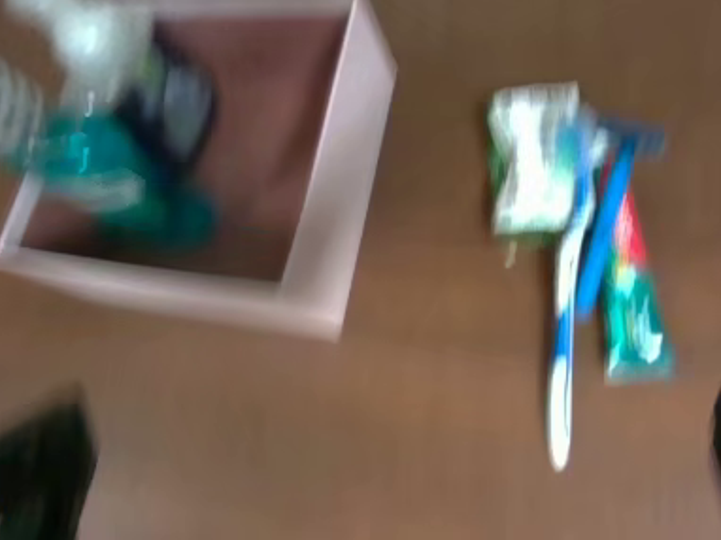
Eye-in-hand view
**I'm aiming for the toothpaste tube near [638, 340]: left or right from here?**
right

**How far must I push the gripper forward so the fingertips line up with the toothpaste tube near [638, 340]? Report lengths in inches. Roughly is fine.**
8 inches

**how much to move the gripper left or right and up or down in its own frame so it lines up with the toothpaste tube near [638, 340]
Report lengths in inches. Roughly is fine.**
right: 5 inches; down: 5 inches

